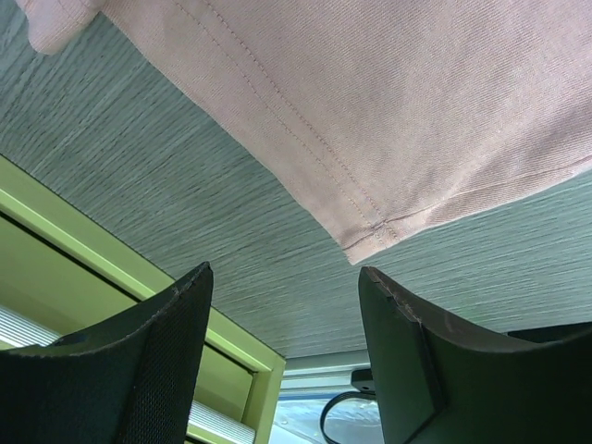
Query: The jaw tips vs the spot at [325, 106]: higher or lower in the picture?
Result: lower
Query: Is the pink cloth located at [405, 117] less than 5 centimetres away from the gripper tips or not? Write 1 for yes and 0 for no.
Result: 0
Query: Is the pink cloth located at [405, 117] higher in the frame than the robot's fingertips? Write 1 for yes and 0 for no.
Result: 1
